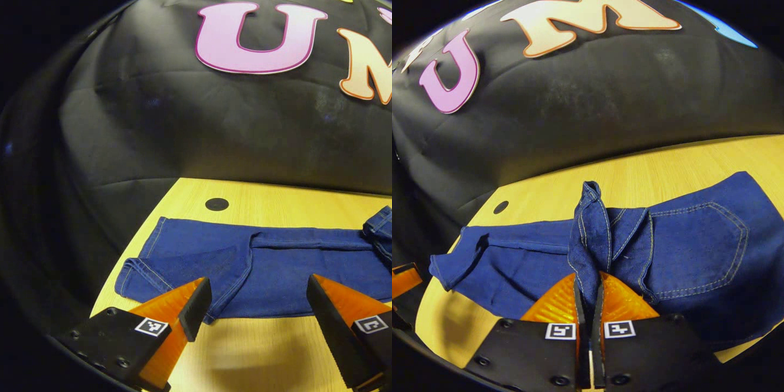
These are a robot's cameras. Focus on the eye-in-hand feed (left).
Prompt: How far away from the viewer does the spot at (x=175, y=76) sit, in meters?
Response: 0.393 meters.

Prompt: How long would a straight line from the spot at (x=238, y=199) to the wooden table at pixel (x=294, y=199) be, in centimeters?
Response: 14.4 centimeters.

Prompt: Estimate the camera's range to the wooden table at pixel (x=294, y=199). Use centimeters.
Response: 43.1 centimeters.

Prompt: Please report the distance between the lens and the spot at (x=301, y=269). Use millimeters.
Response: 232 millimeters.

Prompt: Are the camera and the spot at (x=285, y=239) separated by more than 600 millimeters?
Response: Nope.

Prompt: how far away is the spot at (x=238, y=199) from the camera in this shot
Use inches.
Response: 17.9 inches.

